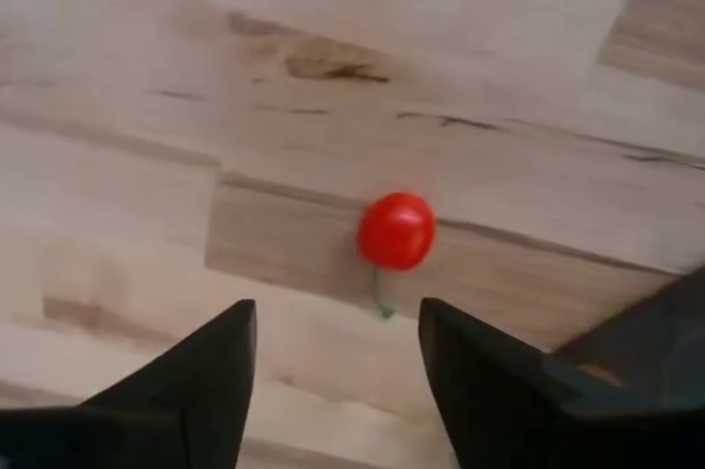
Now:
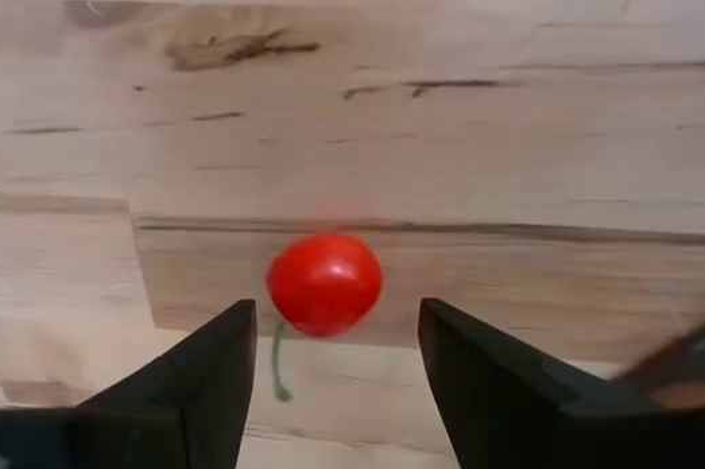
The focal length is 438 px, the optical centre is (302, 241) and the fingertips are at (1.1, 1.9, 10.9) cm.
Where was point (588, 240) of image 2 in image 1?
[533, 247]
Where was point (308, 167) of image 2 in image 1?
[360, 160]
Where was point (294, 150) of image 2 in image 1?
[354, 146]
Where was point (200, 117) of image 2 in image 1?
[295, 110]
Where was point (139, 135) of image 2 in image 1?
[248, 113]
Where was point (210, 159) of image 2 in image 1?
[294, 141]
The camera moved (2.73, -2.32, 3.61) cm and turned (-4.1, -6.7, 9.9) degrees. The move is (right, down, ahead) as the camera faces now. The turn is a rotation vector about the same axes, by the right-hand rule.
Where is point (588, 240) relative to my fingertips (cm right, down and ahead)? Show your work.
Match in image 1: (533, 247)
Lens distortion: small
Without the rotation = (533, 247) rotated by (4.1, 6.7, -9.9) degrees = (599, 167)
Parallax in y = 167 - 240 = -73 px
Pixels from centre = 167 - 241 = -74 px
Depth = (focal length × move down - pixels from centre × move ahead) / parallax = (438 × (-2.32) - (-74) × 3.61) / (-73) = (-1016.16 - (-267.14)) / (-73) = -749.02 / (-73) = 10.3 cm
Right of the camera = (x - centre x) × depth / focal length = (588 - 302) × 10.3 / 438 = 6.7 cm
Down from the camera = (y - centre y) × depth / focal length = (240 - 241) × 10.3 / 438 = 0.0 cm
From the fingertips = (right, down, depth) - fingertips = (6.7, 0.0, 10.3) - (1.1, 1.9, 10.9) = (5.6, -1.9, -0.6) cm
Between the fingers? no
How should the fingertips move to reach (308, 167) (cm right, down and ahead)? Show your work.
Match in image 1: (360, 160)
Lens distortion: small
Without the rotation = (360, 160) rotated by (4.1, 6.7, -9.9) degrees = (396, 111)
Parallax in x = 396 - 308 = 88 px
Pixels from centre = 396 - 302 = 94 px
Depth = (focal length × move right - pixels from centre × move ahead) / parallax = (438 × 2.73 - 94 × 3.61) / 88 = (1195.74 - 339.34) / 88 = 856.4 / 88 = 9.7 cm
Right of the camera = (x - centre x) × depth / focal length = (308 - 302) × 9.7 / 438 = 0.1 cm
Down from the camera = (y - centre y) × depth / focal length = (167 - 241) × 9.7 / 438 = -1.6 cm
From the fingertips = (right, down, depth) - fingertips = (0.1, -1.6, 9.7) - (1.1, 1.9, 10.9) = (-1.0, -3.5, -1.2) cm
Between the fingers? no
